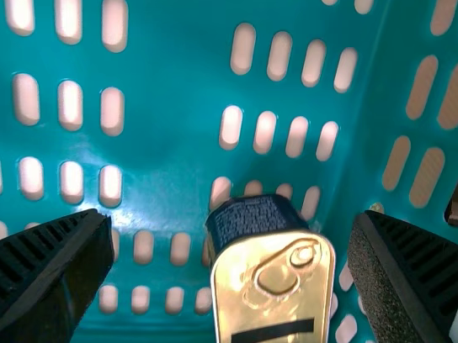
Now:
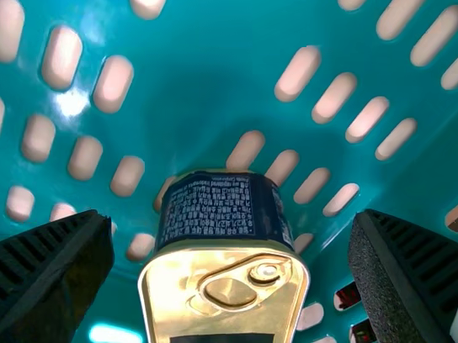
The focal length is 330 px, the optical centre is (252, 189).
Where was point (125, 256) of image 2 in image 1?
[164, 312]
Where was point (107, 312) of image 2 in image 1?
out of view
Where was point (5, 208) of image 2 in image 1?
hidden
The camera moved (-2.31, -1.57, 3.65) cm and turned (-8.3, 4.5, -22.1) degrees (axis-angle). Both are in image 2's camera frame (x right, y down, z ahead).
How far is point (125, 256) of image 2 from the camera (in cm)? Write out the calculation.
Match in image 1: (164, 312)
Lens distortion: small
Without the rotation = (164, 312) rotated by (8.3, -4.5, 22.1) degrees = (109, 218)
Parallax in y = 218 − 256 = -38 px
Pixels from centre = 218 − 189 = 29 px
Depth = (focal length × move down − pixels from centre × move ahead) ÷ parallax = (330 × (-1.57) − 29 × 3.65) ÷ (-38) = (-518.1 − 105.85) ÷ (-38) = -623.95 ÷ (-38) = 16.4 cm
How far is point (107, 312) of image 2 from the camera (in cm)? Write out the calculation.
Match in image 1: out of view, so can't triangulate
Depth by eye ≈ 16.4 cm
